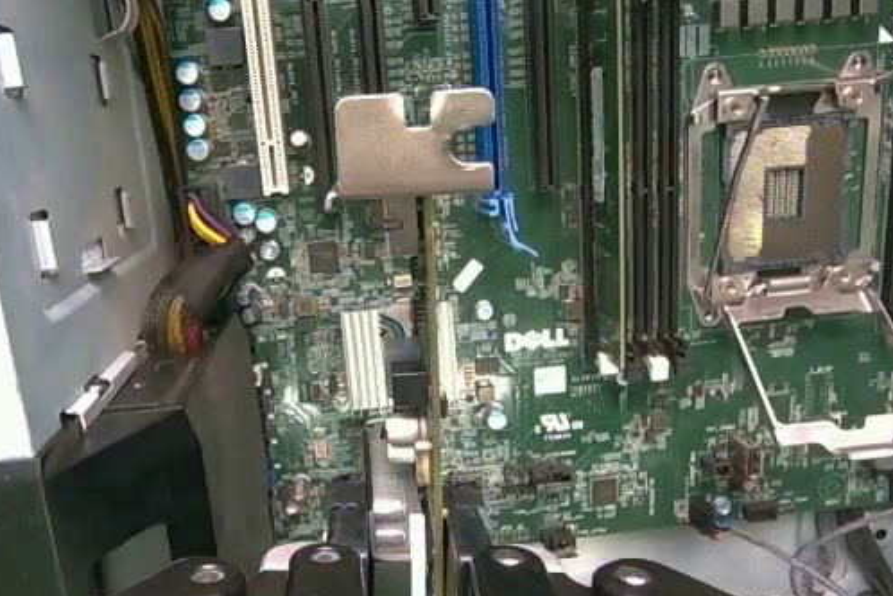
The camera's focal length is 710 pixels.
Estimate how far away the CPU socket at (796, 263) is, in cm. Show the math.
Actual size ≈ 13.5 cm
Opposite edges: (766, 85), (829, 449)
Size in pixels = √((829 − 766)² + (449 − 85)²) = 369 px
Depth = focal length × actual size ÷ size in pixels = 710 × 13.5 ÷ 369 = 26.0 cm
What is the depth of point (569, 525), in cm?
30.9
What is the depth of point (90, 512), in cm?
14.5
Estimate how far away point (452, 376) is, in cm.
28.8
